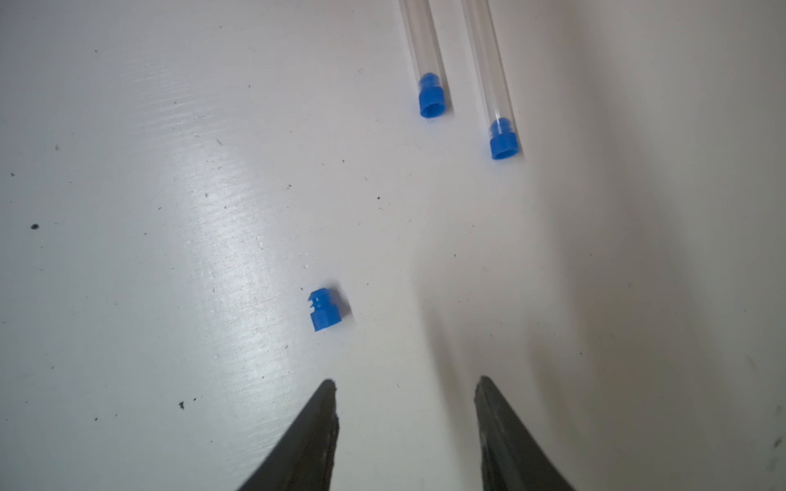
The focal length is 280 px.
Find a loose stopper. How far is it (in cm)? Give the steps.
Position in the image: (326, 309)
Opposite edges: (316, 290), (329, 326)
Apparent size = sqrt((329 - 316)**2 + (326 - 290)**2) = 38 px
Real size ~ 2.1 cm
Distance from the camera = focal length * real size / apparent size = 280 * 2.1 / 38 = 15.5 cm
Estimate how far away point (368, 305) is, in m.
0.17
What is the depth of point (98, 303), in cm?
16.1
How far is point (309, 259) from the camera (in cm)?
17.0
